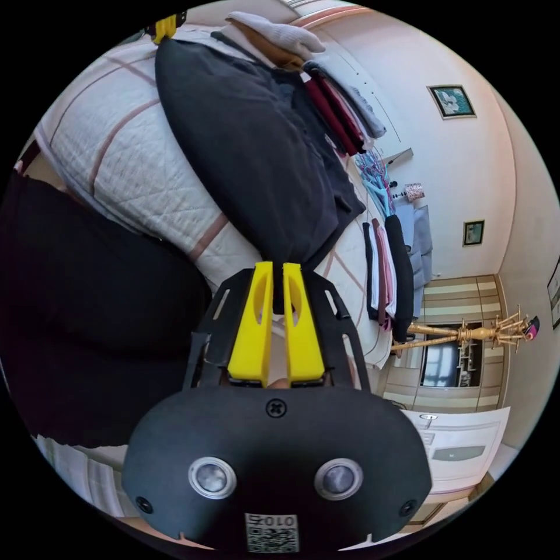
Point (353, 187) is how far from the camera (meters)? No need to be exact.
~0.43 m

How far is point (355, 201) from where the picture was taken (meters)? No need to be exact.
~0.40 m

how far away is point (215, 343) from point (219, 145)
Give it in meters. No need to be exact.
~0.19 m

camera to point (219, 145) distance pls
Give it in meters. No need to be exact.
~0.13 m

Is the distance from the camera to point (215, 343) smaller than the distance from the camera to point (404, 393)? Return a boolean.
true

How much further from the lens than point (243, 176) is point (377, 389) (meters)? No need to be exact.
~2.17 m

